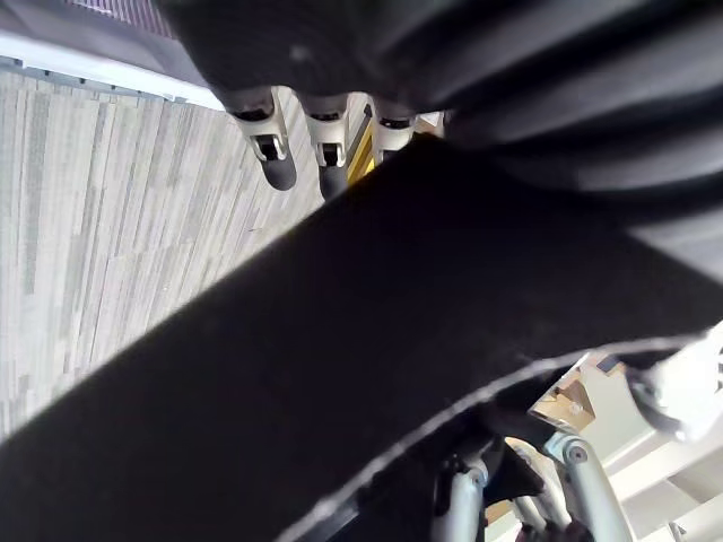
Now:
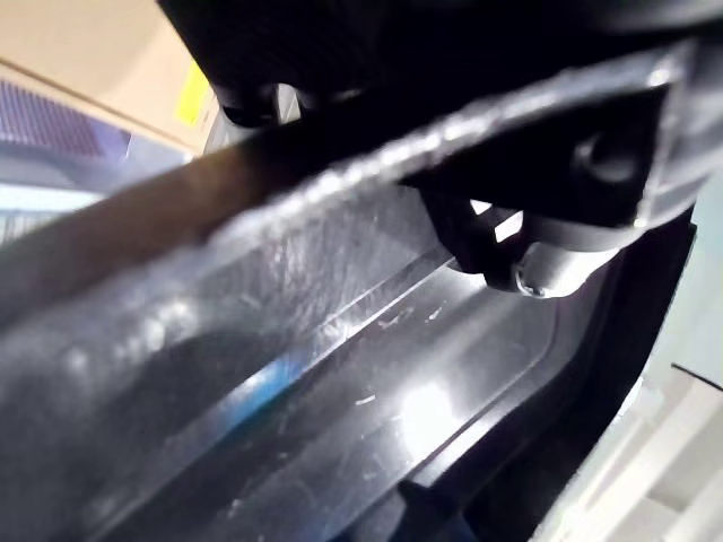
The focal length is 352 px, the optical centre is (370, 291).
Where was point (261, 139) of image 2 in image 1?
on the gripper
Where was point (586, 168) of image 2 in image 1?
on the gripper
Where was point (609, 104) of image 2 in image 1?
on the gripper
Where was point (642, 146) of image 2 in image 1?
on the gripper
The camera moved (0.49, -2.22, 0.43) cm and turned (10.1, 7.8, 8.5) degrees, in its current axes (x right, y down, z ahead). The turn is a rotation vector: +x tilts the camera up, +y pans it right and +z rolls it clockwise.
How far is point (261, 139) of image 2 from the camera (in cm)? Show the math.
In image 1: it moves with the camera, so can't triangulate
Depth ≈ 7.2 cm
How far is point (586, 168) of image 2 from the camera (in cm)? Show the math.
In image 1: it moves with the camera, so can't triangulate
Depth ≈ 5.5 cm
